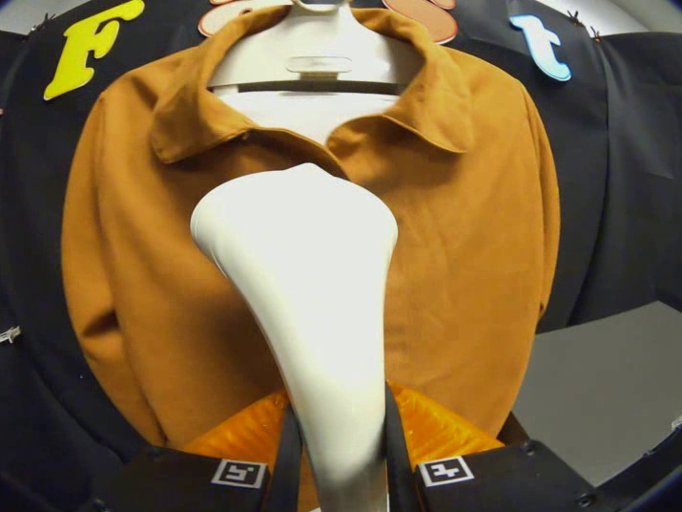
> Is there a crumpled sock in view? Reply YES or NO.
NO
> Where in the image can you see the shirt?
[155, 298]
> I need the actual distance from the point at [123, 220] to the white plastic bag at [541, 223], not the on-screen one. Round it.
I can't find the white plastic bag in this picture.
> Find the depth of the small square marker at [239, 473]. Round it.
6 cm
